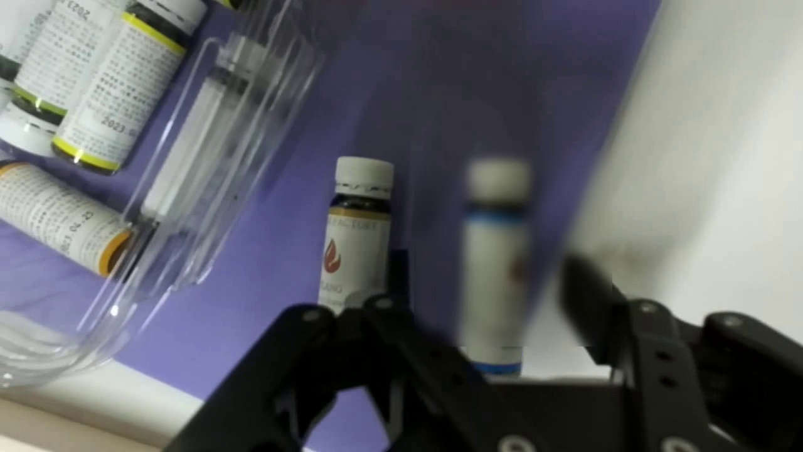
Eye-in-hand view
Please work out how wide the blue-banded bottle located at (x=495, y=270) is. -> approximately 23 mm
Distance from the flame-labelled bottle located at (x=357, y=238) to the blue-banded bottle located at (x=495, y=270)? -> approximately 49 mm
Depth reading at the blue-banded bottle located at (x=495, y=270)? -> approximately 158 mm
